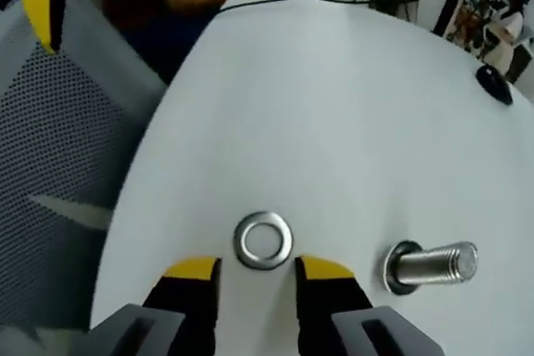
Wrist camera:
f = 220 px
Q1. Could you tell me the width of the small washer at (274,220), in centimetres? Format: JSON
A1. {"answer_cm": 3.5}

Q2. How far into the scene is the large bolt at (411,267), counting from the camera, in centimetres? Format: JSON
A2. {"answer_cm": 8.6}

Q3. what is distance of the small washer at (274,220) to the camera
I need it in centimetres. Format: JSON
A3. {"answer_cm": 13.1}

